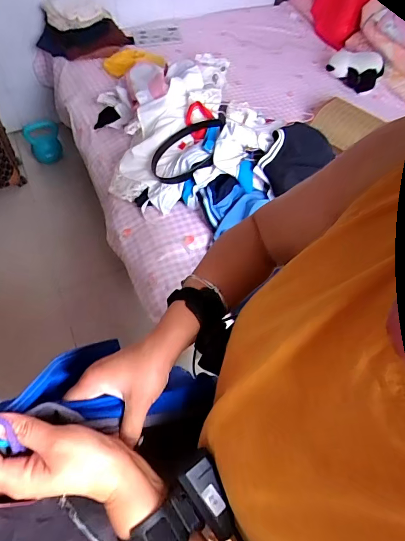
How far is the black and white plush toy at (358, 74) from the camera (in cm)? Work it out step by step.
Edge pixels: (325, 68), (384, 68)
Actual span ≈ 25.7 cm
Span in the image = 384 - 325 = 59 px
Focal length ≈ 370 px
Depth = focal length * actual span / span in the image = 370 * 25.7 / 59 = 161.2 cm
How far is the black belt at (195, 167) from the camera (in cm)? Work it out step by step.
Edge pixels: (151, 172), (224, 123)
Actual span ≈ 28.9 cm
Span in the image = sqrt((224 - 151)^2 + (172 - 123)^2) = 88 px
Depth = focal length * actual span / span in the image = 370 * 28.9 / 88 = 121.5 cm
